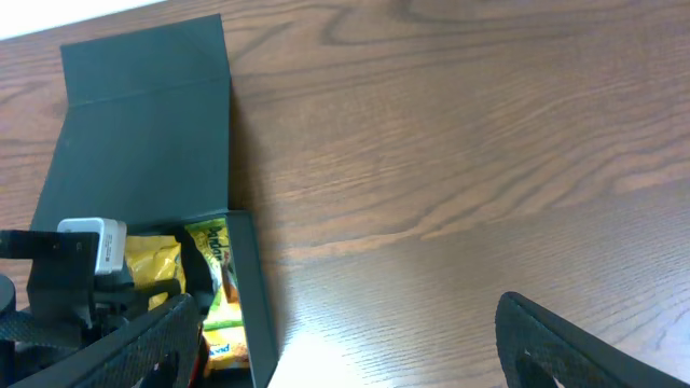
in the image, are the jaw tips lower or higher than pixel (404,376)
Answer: higher
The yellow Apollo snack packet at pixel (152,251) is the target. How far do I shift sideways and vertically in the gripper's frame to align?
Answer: 0.179 metres to the left and 0.115 metres down
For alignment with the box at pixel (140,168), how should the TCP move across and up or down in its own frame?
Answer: 0.212 metres to the left and 0.057 metres down
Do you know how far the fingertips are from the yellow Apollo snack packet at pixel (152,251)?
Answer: 0.292 metres
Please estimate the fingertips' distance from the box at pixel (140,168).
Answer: 0.345 metres
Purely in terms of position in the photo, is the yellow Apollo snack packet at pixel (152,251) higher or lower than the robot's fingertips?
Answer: higher
